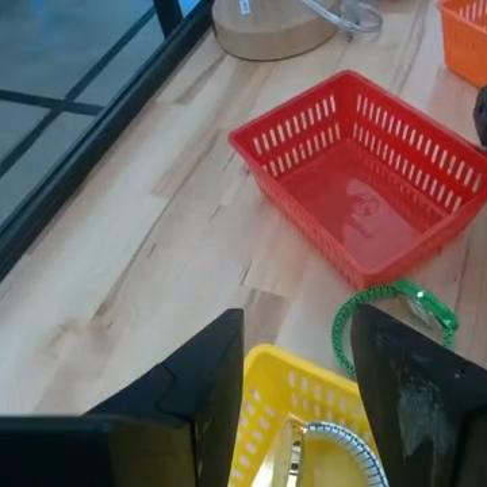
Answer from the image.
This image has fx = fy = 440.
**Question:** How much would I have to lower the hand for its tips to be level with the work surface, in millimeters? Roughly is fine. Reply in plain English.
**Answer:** The drop is 157 millimeters.

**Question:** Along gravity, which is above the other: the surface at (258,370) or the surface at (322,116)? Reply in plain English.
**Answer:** It's the surface at (258,370).

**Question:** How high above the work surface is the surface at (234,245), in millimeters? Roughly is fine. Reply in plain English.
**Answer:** Its height is 0 millimeters.

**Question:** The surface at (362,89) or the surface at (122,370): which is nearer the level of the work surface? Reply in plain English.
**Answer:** It's the surface at (122,370).

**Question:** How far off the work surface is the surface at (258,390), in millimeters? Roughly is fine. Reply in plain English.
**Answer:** It's 43 millimeters up.

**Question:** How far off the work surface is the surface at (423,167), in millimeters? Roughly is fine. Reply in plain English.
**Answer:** It's 21 millimeters up.

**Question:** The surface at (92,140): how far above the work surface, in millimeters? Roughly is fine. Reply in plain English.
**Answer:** Its height is 17 millimeters.

